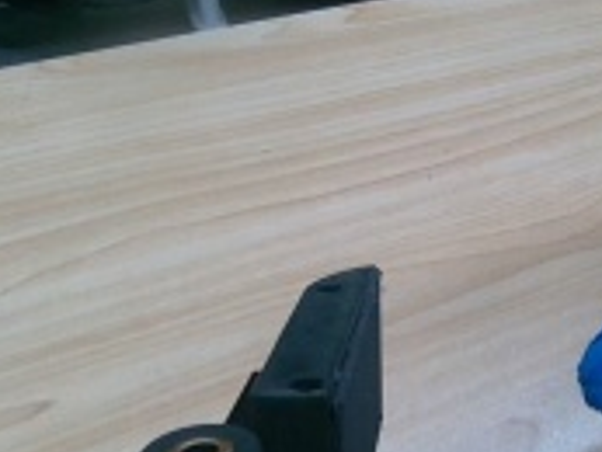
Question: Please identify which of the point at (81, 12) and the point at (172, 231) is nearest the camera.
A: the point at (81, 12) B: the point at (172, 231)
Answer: B

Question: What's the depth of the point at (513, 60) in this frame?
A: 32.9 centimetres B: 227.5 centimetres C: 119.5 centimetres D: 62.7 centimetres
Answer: A

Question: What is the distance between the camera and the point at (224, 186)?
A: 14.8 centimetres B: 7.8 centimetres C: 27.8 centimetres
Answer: C

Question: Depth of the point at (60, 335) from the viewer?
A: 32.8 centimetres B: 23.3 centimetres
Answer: B

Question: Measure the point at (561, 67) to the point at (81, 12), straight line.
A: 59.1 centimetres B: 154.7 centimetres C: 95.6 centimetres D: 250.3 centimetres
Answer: B

